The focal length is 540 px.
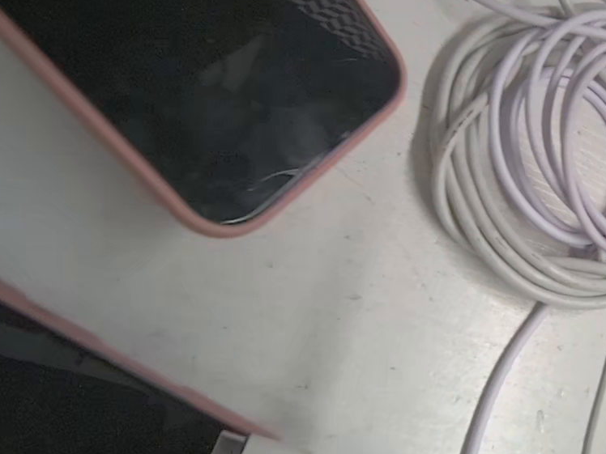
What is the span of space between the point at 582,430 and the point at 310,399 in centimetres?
10.4

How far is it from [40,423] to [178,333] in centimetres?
3.4

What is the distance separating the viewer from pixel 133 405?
16.8cm

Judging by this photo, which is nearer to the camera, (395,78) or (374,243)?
(395,78)

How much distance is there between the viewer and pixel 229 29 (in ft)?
0.466

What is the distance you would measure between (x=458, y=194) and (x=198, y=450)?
0.344 ft

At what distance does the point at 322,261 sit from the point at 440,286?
0.141ft

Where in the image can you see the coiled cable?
(572, 157)

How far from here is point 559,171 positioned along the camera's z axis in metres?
0.186

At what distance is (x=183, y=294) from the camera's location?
18.2 cm

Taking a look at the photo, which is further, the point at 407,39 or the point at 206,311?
the point at 407,39

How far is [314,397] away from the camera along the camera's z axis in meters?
0.184

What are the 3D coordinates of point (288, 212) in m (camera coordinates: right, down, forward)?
(-0.003, -0.005, 0.190)

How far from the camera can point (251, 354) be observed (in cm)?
18.2

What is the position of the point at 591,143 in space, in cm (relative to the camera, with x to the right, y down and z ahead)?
(12.0, -3.2, 20.5)

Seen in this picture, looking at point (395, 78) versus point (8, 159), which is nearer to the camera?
point (395, 78)

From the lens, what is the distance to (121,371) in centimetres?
16.9

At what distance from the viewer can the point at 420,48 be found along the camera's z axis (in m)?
0.207
